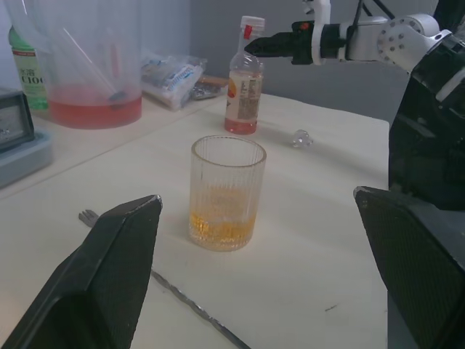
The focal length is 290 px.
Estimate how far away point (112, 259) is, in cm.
6.4
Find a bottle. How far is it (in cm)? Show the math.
Pixel: (245, 75)
Edge pixels: (230, 74), (262, 77)
Size in pixels = √((262 - 230)² + (77 - 74)²) = 32 px
True size ≈ 5.7 cm
Depth = focal length × true size / size in pixels = 290 × 5.7 / 32 = 51.7 cm
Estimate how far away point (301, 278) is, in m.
0.257
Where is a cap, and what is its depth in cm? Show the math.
Pixel: (256, 22)
Edge pixels: (241, 21), (265, 24)
Size in pixels = √((265 - 241)² + (24 - 21)²) = 24 px
True size ≈ 3.9 cm
Depth = focal length × true size / size in pixels = 290 × 3.9 / 24 = 47.1 cm
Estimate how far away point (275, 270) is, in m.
0.263
